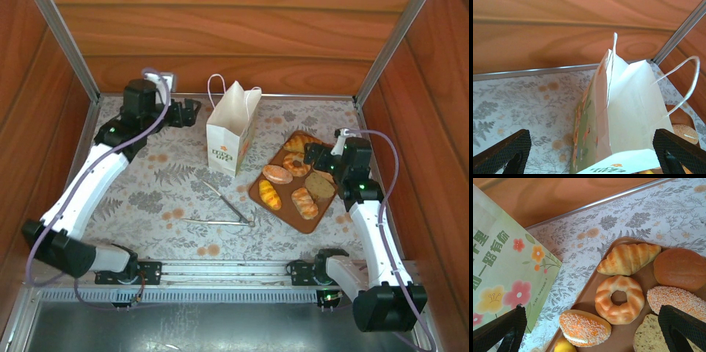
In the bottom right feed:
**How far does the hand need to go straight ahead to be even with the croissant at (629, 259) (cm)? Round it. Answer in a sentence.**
Only counting the approach direction, the croissant at (629, 259) is forward of the fingertip plane by 21 centimeters.

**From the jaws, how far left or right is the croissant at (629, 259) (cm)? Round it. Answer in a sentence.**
The left-right offset of the croissant at (629, 259) with respect to the end effector is 8 centimeters right.

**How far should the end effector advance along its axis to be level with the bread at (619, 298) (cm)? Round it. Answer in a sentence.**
Projected onto the approach axis, the distance from the fingertips to the bread at (619, 298) comes to 18 centimeters.

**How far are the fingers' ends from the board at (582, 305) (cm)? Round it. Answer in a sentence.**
Distance from the claw tips to the board at (582, 305) is estimated at 25 centimeters.

